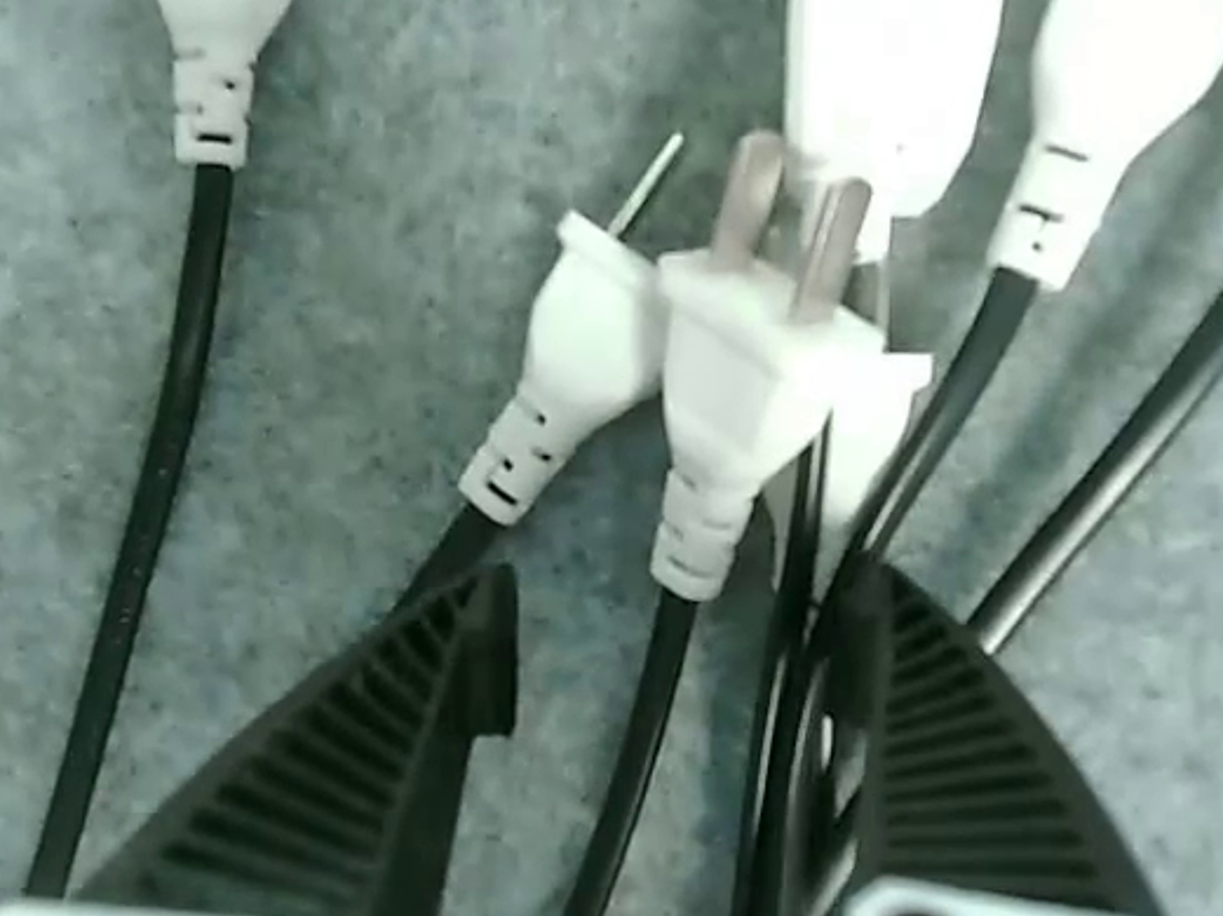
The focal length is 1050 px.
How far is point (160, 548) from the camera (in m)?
0.155
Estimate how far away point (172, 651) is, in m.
0.155
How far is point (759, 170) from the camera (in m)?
0.118
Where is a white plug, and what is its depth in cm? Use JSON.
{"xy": [1146, 17], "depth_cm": 11.5}
